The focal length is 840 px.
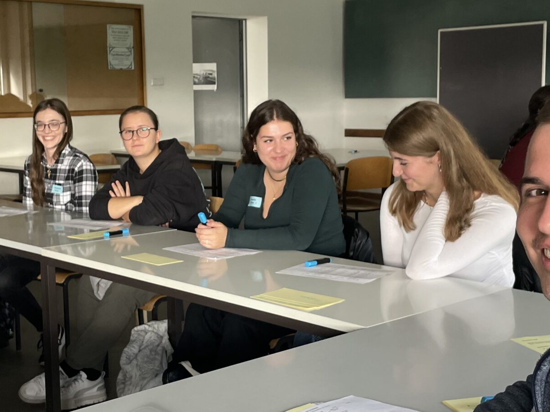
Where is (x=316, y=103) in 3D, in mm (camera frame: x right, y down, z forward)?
(468, -1167, 9611)

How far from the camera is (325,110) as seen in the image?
9.72 m

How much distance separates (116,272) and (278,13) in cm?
681

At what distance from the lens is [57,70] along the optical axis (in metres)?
7.31

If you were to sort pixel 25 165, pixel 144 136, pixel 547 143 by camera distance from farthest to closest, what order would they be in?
pixel 25 165
pixel 144 136
pixel 547 143

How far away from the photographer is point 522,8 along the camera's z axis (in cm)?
818

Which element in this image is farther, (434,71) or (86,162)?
(434,71)

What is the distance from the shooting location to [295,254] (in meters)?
2.94

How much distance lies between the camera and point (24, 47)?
279 inches

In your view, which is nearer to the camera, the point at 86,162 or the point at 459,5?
the point at 86,162

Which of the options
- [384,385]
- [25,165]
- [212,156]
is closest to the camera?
[384,385]

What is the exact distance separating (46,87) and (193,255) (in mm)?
4830

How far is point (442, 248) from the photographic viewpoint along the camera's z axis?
2478 mm

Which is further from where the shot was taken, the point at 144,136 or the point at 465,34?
the point at 465,34

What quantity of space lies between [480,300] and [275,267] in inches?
28.0

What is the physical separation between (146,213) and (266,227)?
1.97ft

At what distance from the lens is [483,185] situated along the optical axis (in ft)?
8.36

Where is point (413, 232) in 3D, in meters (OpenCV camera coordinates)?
(0.45, 0.09, 2.75)

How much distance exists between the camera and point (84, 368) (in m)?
3.43

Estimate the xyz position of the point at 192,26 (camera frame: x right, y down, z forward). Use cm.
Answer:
(-84, -184, 859)

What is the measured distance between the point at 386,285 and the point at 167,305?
1159mm

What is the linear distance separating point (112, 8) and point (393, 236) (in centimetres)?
552

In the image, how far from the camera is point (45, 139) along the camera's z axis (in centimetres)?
407
